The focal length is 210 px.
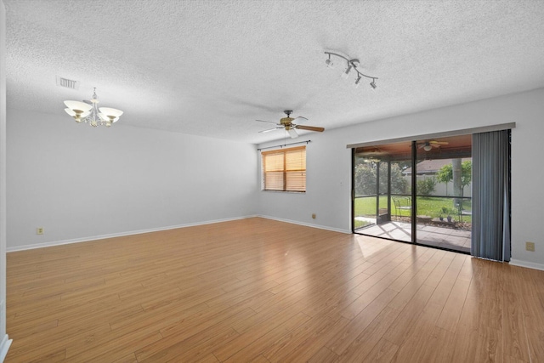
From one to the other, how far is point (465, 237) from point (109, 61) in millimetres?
5963

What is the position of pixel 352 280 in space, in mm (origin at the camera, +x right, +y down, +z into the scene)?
(990, 1215, 2639)

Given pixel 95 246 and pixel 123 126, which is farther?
pixel 123 126

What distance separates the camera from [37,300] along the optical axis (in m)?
2.21

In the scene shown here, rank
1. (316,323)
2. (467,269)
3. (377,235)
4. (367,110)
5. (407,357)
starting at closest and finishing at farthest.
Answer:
(407,357)
(316,323)
(467,269)
(367,110)
(377,235)

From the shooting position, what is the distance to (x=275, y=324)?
1837 mm

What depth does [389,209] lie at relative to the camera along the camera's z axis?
4730 millimetres

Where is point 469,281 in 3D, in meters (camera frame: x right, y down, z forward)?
(2.38, 1.21, 2.58)

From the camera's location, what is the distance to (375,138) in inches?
179

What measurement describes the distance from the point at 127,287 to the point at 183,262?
848 millimetres

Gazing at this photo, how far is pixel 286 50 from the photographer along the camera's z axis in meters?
2.10

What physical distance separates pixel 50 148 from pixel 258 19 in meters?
4.78

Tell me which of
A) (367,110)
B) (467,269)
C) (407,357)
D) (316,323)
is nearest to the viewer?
(407,357)

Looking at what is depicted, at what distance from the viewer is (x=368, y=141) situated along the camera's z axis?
4668mm

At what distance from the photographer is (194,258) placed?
11.3ft

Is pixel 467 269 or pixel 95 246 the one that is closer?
pixel 467 269

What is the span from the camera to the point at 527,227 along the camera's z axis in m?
3.03

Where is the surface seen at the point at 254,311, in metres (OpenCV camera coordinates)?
(-0.16, 1.22, 2.02)

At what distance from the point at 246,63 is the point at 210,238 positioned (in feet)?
11.6

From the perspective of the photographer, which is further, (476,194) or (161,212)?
(161,212)

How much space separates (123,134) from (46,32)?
333 cm

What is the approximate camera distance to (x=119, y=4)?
1.56 m

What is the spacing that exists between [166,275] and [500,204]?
4918 mm
